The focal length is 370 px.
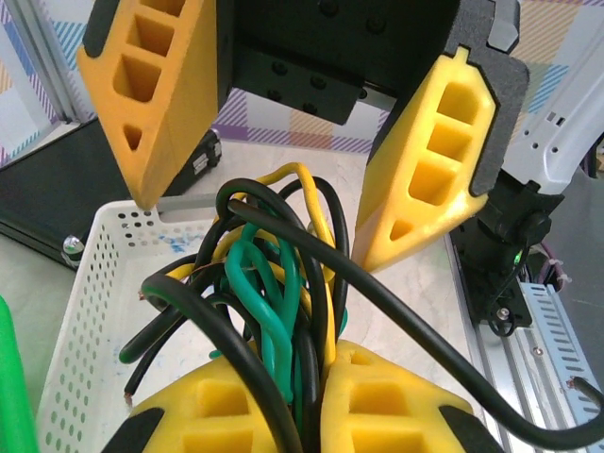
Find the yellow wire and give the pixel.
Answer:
(329,302)

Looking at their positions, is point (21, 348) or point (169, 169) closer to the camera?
point (169, 169)

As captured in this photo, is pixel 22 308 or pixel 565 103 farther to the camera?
pixel 22 308

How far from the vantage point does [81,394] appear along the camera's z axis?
0.329 metres

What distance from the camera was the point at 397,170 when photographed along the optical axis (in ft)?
0.308

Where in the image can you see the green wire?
[269, 322]

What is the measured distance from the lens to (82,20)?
657 millimetres

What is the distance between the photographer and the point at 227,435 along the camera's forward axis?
0.057 m

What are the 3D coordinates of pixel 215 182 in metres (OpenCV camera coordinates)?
(-0.132, -0.074, 0.607)

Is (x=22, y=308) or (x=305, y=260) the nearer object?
(x=305, y=260)

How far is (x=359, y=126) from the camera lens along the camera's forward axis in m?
0.736

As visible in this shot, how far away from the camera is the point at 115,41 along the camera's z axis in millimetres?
89

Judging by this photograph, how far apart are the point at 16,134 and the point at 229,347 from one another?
0.806 m

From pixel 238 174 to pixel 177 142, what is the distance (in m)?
0.529

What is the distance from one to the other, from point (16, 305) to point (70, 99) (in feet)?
1.633

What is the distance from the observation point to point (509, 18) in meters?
0.102

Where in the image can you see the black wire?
(415,324)

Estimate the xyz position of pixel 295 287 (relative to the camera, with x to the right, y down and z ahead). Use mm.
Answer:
(0, 13, 80)

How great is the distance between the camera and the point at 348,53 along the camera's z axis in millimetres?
130

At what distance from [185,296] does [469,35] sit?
98 millimetres
